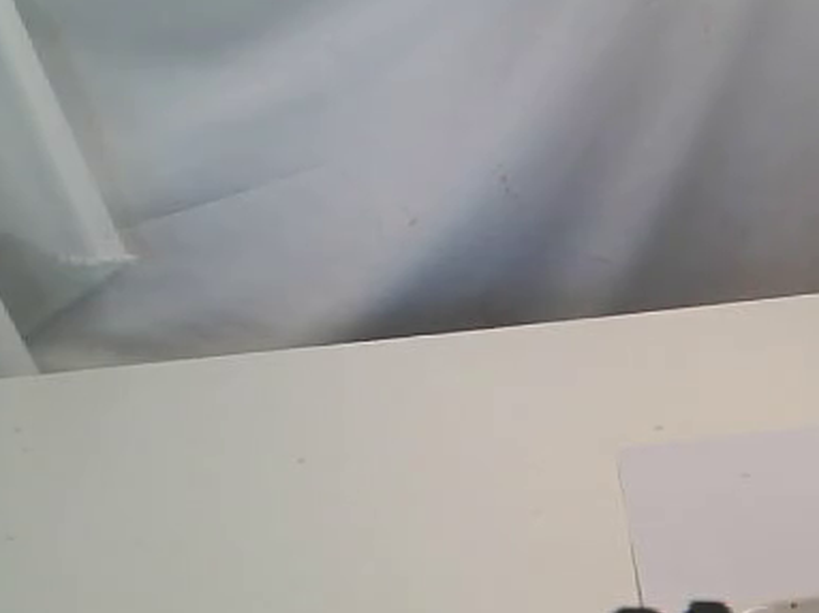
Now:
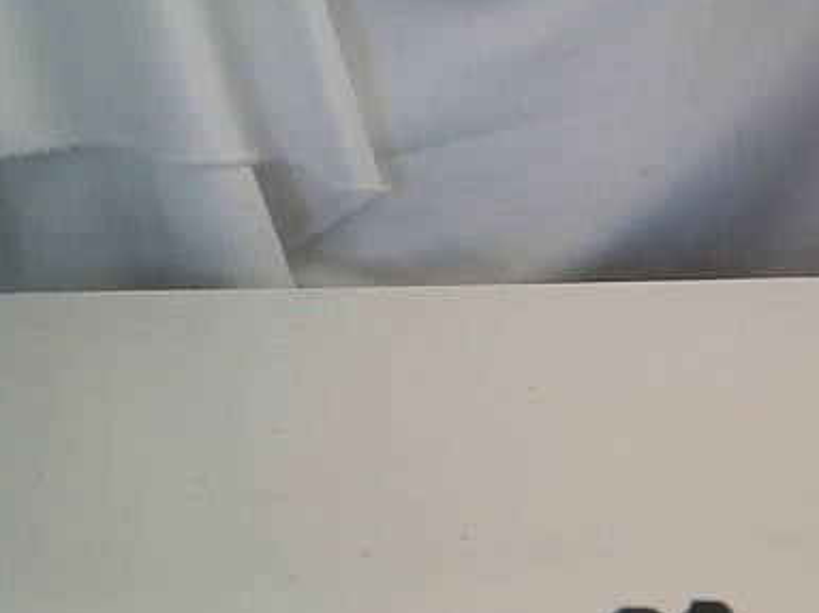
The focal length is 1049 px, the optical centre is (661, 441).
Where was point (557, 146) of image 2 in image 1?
[315, 202]
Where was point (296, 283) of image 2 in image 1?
[36, 368]
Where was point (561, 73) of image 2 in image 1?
[311, 128]
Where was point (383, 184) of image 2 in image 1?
[128, 254]
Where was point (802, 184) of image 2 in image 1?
[574, 225]
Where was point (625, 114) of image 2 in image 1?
[384, 166]
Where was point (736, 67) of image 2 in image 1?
[493, 114]
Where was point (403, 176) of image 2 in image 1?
[148, 243]
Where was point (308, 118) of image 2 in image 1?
[33, 190]
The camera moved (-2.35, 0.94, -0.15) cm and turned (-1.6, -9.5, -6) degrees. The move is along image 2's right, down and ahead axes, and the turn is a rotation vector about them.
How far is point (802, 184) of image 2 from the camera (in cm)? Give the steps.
In image 1: (574, 225)
Lens distortion: small
With the camera's turn undone = (574, 225) rotated by (1.6, 9.5, 6) degrees = (773, 195)
Disparity in x = 773 - 802 = -29 px
Pixels from centre = 773 - 661 = 112 px
Depth = (focal length × move right - pixels from centre × move ahead) / disparity = (1049 × (-2.35) - 112 × (-0.15)) / (-29) = (-2465.15 - (-16.8)) / (-29) = -2448.35 / (-29) = 84.4 cm
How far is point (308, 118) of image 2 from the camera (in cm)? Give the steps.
In image 1: (33, 190)
Lens distortion: too large to triangulate
Estimated depth ≈ 82.9 cm
